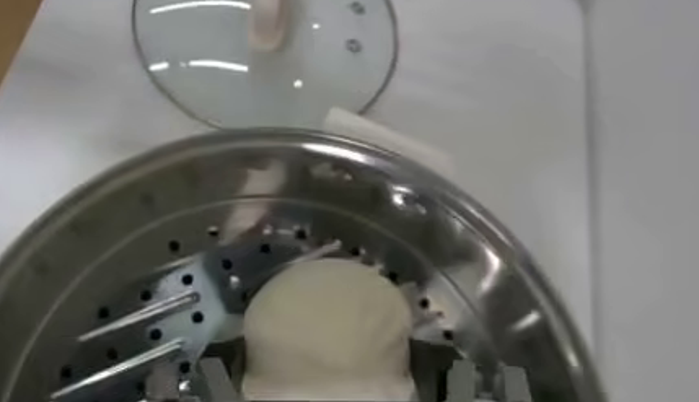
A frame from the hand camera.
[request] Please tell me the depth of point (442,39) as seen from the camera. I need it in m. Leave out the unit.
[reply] 0.623
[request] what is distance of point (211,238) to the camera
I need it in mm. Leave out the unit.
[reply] 318
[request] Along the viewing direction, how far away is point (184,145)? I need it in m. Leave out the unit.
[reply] 0.259
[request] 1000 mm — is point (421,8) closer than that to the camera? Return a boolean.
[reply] true
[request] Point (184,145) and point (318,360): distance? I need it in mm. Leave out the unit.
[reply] 123
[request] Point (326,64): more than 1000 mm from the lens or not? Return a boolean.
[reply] false
